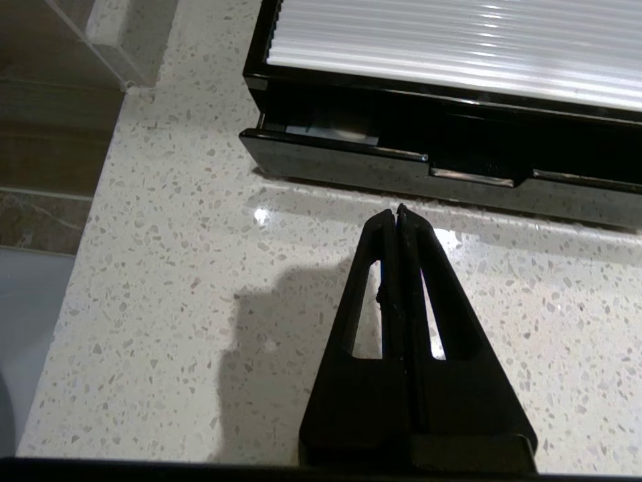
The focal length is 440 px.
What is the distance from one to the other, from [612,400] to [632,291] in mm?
57

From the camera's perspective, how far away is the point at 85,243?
25.3 centimetres

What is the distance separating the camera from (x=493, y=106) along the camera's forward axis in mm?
173

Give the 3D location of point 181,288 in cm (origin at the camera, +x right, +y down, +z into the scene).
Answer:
(-7.5, 2.6, 24.0)

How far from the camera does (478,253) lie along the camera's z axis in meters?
0.226

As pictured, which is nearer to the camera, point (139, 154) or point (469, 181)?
point (469, 181)

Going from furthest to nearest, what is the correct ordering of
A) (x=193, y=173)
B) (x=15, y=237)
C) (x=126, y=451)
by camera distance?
(x=15, y=237)
(x=193, y=173)
(x=126, y=451)

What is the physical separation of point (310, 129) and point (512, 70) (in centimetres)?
9.6

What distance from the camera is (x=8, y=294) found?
50.4 centimetres

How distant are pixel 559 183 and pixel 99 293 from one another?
23.8 cm

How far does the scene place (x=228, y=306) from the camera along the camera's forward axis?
0.234m

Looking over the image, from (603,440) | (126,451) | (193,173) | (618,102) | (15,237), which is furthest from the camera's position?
(15,237)

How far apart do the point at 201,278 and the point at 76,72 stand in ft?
0.480

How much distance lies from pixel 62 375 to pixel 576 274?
10.83 inches

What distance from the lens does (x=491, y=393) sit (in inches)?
2.85

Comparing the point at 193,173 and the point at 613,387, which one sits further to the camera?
the point at 193,173

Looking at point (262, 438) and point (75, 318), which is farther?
point (75, 318)

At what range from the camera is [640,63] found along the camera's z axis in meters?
0.171

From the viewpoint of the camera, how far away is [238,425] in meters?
0.219

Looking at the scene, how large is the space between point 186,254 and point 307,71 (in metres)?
0.120

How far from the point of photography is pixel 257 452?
21.4 cm

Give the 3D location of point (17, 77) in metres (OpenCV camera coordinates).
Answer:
(-0.188, -0.102, 0.286)

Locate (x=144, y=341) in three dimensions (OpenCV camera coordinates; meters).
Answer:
(-0.092, 0.053, 0.235)
